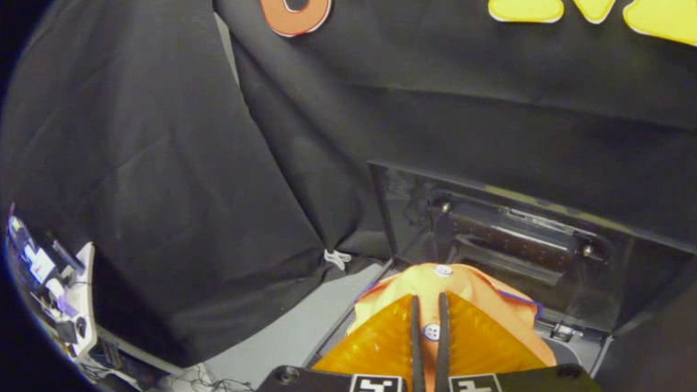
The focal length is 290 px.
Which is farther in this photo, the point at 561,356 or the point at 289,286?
the point at 289,286

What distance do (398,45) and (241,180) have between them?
0.77 metres

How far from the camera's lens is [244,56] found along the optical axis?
820mm

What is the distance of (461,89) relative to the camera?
0.48m

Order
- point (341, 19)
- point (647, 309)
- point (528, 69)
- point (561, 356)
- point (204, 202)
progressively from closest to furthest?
point (647, 309) → point (561, 356) → point (528, 69) → point (341, 19) → point (204, 202)

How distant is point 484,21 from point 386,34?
0.677 feet

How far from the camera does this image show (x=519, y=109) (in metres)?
0.43

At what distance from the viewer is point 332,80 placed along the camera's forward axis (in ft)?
2.27

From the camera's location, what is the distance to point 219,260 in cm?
110.9

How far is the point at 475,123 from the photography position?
516 millimetres

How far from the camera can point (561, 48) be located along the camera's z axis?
300 millimetres

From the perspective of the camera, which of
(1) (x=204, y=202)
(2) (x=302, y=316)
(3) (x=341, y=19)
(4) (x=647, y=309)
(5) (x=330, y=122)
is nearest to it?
(4) (x=647, y=309)

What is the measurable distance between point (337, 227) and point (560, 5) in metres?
1.16

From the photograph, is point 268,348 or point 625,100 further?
point 268,348

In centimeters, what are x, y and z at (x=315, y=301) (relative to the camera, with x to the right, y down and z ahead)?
(-18.8, 57.1, 131.9)

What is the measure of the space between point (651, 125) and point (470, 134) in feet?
1.19

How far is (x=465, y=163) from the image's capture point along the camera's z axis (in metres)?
0.60

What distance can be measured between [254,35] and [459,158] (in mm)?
730

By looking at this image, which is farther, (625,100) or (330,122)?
(330,122)

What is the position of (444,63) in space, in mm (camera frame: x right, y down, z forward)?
(163, -282, 467)

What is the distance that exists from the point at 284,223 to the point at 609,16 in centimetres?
124.5

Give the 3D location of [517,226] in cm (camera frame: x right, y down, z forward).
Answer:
(15.0, 3.4, 23.2)

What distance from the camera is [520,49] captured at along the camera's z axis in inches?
13.81
